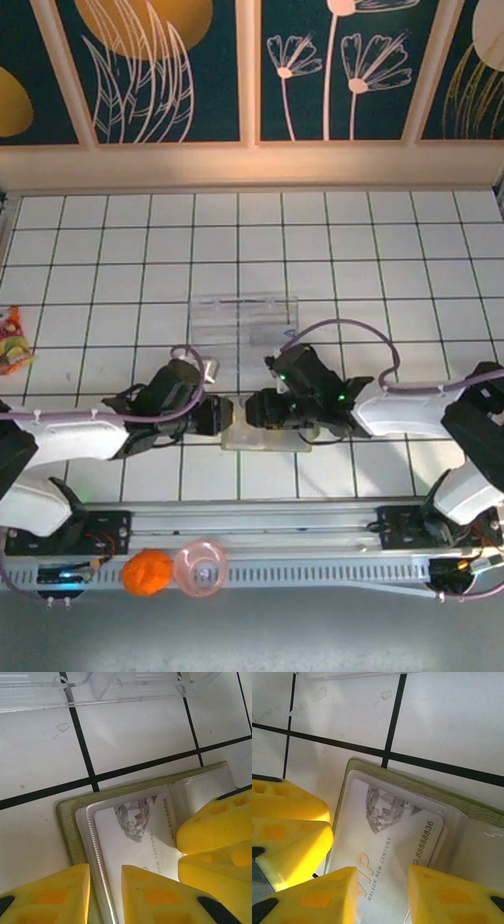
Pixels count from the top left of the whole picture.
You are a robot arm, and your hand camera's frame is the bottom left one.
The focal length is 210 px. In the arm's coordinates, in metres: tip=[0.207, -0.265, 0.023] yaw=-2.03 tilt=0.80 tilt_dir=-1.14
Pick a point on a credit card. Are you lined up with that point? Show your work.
Credit card: pixel (137, 840)
Where the gripper would land if lowered straight down: (98, 872)
Gap right in the picture ≈ 0.023 m
Gap up in the picture ≈ 0.015 m
Picture right, in the arm's axes = (cos(yaw), sin(yaw)) = (cos(-2.03), sin(-2.03)) = (-0.443, -0.896)
Picture up, in the arm's axes = (-sin(yaw), cos(yaw)) = (0.896, -0.443)
Move = gap right × picture right + gap up × picture up = 0.023 × (-0.443, -0.896) + 0.015 × (0.896, -0.443) = (0.003, -0.027) m
New position = tip + move = (0.207, -0.265) + (0.003, -0.027) = (0.210, -0.292) m
Distance to move = √(0.003² + (-0.027)²) = 0.027 m
Lined up (within 0.02 m)? 0.027 ≥ 0.02, so no
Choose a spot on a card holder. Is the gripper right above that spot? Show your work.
Card holder: pixel (66, 824)
Where the gripper would land if lowered straight down: (98, 872)
Gap right in the picture ≈ -0.013 m
Gap up in the picture ≈ 0.022 m
Picture right, in the arm's axes = (cos(yaw), sin(yaw)) = (cos(-2.03), sin(-2.03)) = (-0.443, -0.896)
Picture up, in the arm's axes = (-sin(yaw), cos(yaw)) = (0.896, -0.443)
Move = gap right × picture right + gap up × picture up = -0.013 × (-0.443, -0.896) + 0.022 × (0.896, -0.443) = (0.025, 0.002) m
New position = tip + move = (0.207, -0.265) + (0.025, 0.002) = (0.232, -0.263) m
Distance to move = √(0.025² + 0.002²) = 0.025 m
Lined up (within 0.02 m)? 0.025 ≥ 0.02, so no
